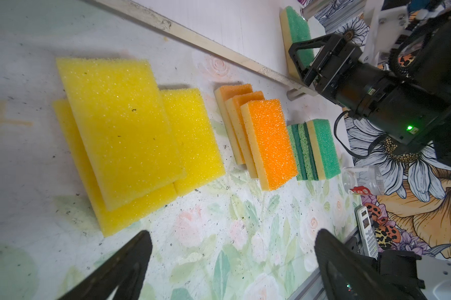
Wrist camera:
<question>If a wiper moved leftward across the whole photo, which would it pass later, the orange sponges located at (268, 140) or the yellow sponges located at (117, 130)?</question>
<answer>the yellow sponges</answer>
<question>Which direction, left or right, do you sweep the yellow sponges located at (117, 130) to get it closer to the gripper, as the camera sees it?</question>
<answer>right</answer>
